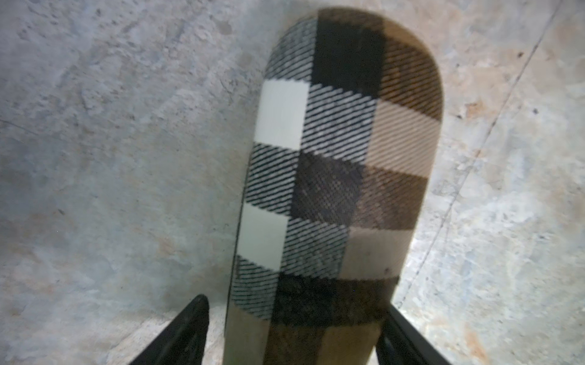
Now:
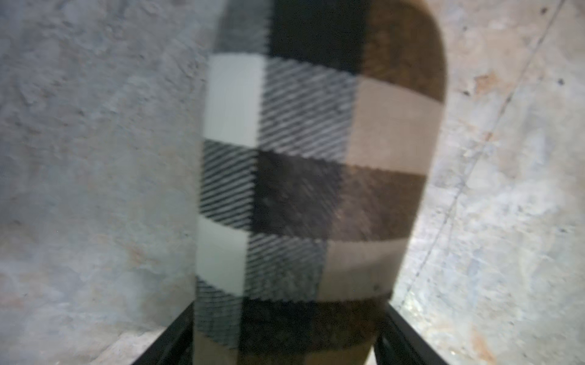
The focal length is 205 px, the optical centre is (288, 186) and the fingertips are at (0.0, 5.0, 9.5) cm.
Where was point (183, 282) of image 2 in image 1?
[207, 272]
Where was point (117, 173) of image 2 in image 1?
[158, 171]
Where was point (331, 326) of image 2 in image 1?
[349, 302]
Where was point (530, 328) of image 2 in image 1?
[517, 327]
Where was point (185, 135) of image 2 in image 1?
[222, 140]
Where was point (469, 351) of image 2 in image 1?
[463, 347]
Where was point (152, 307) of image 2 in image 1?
[175, 297]
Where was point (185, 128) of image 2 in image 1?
[222, 135]
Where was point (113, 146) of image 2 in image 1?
[157, 147]
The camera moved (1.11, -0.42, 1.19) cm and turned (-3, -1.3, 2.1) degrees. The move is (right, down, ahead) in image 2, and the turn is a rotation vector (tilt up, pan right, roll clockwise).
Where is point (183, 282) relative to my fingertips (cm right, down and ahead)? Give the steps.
Same point in image 1: (207, 272)
Lens distortion: small
Without the rotation = (207, 272) rotated by (3, 1.3, -2.1) degrees = (217, 262)
Parallax in x = 217 − 183 = 34 px
Pixels from centre = 217 − 288 = -71 px
Depth = (focal length × move right − pixels from centre × move ahead) / parallax = (205 × 1.11 − (-71) × 1.19) / 34 = (227.55 − (-84.49)) / 34 = 312.04 / 34 = 9.2 cm
Right of the camera ≈ -4.7 cm
Down from the camera ≈ 4.0 cm
From the fingertips = (right, down, depth) − fingertips = (-4.7, 4.0, 9.2) − (0.0, 5.0, 9.5) = (-4.7, -1.0, -0.3) cm
Between the fingers? maybe
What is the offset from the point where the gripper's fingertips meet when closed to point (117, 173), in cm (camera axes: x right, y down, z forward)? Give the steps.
Same point in image 1: (158, 171)
Lens distortion: small
Without the rotation = (158, 171) rotated by (3, 1.3, -2.1) degrees = (163, 165)
Parallax in x = 163 − 117 = 46 px
Pixels from centre = 163 − 288 = -125 px
Depth = (focal length × move right − pixels from centre × move ahead) / parallax = (205 × 1.11 − (-125) × 1.19) / 46 = (227.55 − (-148.75)) / 46 = 376.3 / 46 = 8.2 cm
Right of the camera = (x − centre x) × depth / focal length = (117 − 288) × 8.2 / 205 = -6.8 cm
Down from the camera = (y − centre y) × depth / focal length = (173 − 186) × 8.2 / 205 = -0.5 cm
From the fingertips = (right, down, depth) − fingertips = (-6.8, -0.5, 8.2) − (0.0, 5.0, 9.5) = (-6.8, -5.5, -1.3) cm
Between the fingers? no
